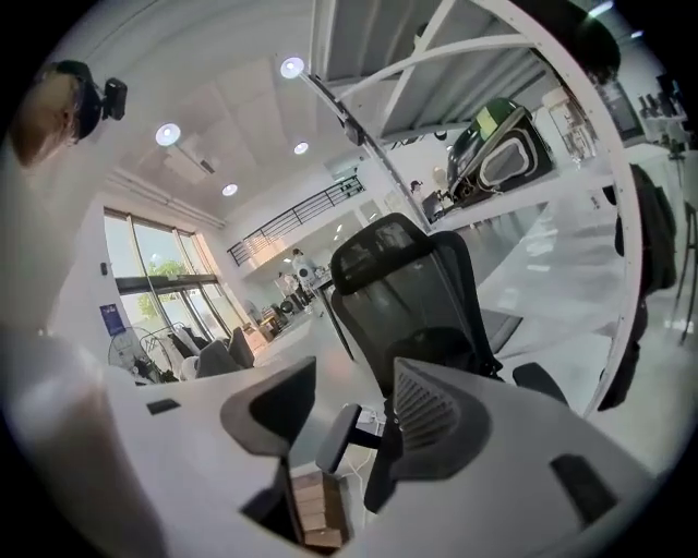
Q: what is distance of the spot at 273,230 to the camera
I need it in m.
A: Maybe 5.78 m.
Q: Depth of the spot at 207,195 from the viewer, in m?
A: About 3.86 m.
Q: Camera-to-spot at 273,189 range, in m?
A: 5.52 m, roughly.
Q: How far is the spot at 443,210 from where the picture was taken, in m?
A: It's about 0.63 m away.
